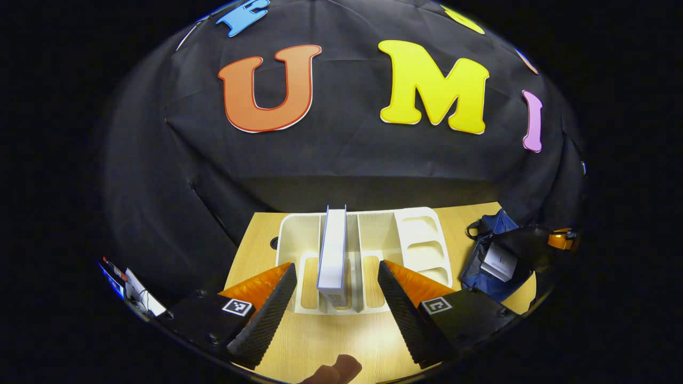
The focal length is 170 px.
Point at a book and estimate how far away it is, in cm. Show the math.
Pixel: (333, 255)
Endpoints: (319, 257), (346, 257)
Size in the image = 346 - 319 = 27 px
True size ≈ 3.3 cm
Depth = focal length · true size / size in the image = 170 · 3.3 / 27 = 20.8 cm
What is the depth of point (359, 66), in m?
0.263
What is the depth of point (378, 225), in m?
0.370
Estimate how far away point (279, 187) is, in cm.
48.2
